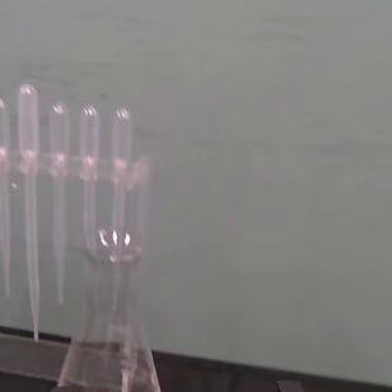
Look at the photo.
Q1. Estimate depth: point (385, 80). Use cm. Just the number.
A1. 60.9

Q2. Estimate depth: point (10, 32). Use cm. Just the number.
A2. 64.4

Q3. Estimate depth: point (239, 339). Use cm. Just the number.
A3. 72.4

Q4. Estimate depth: point (189, 378). Use cm. Just the number.
A4. 41.9

